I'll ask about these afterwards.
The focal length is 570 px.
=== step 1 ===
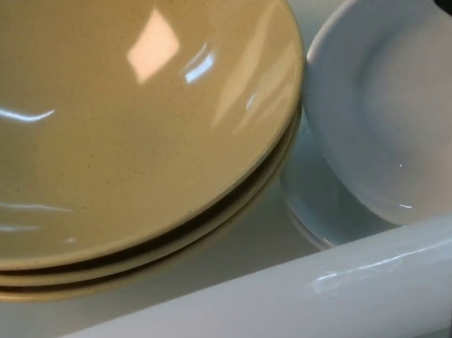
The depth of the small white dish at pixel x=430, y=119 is 29.5 centimeters.
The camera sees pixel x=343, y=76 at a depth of 28.7 centimeters.
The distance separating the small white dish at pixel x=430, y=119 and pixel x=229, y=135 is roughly 10.8 centimeters.
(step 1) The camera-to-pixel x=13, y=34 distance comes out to 33.6 centimeters.
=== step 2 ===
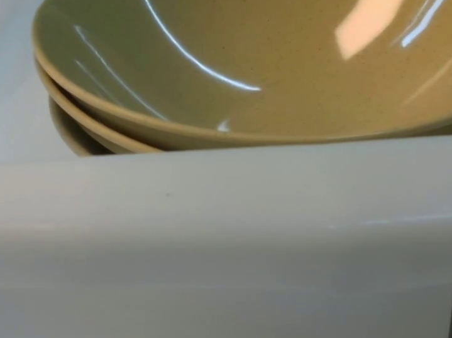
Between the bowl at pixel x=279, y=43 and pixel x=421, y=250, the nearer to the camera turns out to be pixel x=421, y=250.
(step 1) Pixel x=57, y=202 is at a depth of 30.1 centimeters.
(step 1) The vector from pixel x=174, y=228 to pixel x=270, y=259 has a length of 10.4 centimeters.
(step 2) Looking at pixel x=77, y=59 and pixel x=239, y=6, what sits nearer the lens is pixel x=77, y=59.
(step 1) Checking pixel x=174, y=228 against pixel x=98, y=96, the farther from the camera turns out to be pixel x=98, y=96.
